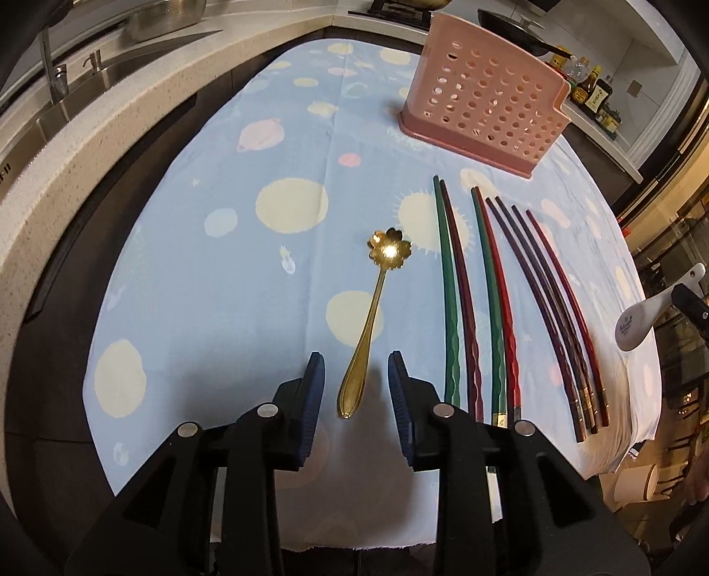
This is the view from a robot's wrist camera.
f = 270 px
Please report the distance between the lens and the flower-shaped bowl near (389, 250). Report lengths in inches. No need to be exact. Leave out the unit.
7
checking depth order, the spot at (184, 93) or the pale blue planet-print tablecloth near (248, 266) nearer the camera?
pale blue planet-print tablecloth near (248, 266)
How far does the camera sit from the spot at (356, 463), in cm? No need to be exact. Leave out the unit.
12
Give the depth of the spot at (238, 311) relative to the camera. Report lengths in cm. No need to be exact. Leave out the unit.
14
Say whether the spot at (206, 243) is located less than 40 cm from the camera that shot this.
Yes
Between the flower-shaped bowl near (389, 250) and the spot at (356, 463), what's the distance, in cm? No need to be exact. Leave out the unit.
13
